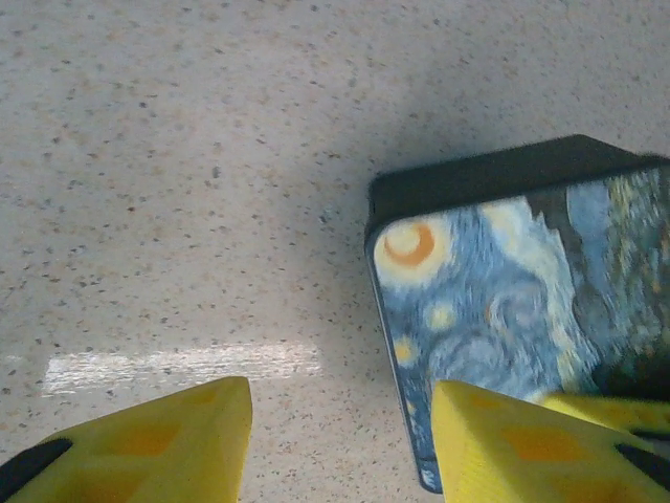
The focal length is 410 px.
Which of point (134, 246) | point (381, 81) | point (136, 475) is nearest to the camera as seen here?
point (136, 475)

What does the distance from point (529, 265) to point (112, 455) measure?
0.523 feet

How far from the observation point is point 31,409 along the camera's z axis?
0.186 meters

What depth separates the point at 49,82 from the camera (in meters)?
0.157

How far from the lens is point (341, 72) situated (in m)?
0.209

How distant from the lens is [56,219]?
0.559 ft

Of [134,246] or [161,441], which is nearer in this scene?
[161,441]

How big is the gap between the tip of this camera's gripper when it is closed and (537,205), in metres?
0.115

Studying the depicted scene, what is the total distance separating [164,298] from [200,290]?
0.017 meters

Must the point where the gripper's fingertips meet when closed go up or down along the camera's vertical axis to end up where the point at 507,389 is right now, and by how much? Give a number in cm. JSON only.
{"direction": "down", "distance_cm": 3.2}

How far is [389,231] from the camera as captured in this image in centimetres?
16.5

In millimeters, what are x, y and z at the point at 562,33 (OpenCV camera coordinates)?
(153, -146, 270)

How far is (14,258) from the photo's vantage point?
0.550 ft

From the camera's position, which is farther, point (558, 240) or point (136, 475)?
point (558, 240)

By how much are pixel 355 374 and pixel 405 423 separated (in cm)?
6.6

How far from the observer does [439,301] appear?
0.176 meters

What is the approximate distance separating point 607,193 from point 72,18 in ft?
0.713

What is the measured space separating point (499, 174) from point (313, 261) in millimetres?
107

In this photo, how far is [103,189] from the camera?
0.575 ft

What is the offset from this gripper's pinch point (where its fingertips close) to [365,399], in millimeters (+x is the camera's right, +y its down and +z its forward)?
(20, 69, 188)

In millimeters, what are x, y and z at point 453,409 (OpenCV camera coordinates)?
(23, 30, 77)

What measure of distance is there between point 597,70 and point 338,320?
262 mm

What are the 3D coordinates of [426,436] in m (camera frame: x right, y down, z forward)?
(0.048, 0.096, 0.210)

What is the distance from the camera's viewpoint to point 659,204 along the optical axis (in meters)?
0.159

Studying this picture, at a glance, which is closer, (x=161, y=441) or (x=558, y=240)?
(x=161, y=441)

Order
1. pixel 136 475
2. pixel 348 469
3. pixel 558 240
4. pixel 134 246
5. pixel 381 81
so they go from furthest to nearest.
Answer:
pixel 348 469
pixel 381 81
pixel 134 246
pixel 558 240
pixel 136 475

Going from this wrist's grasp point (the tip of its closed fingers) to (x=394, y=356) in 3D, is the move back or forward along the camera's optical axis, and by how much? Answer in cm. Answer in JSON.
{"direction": "forward", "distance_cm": 9.6}
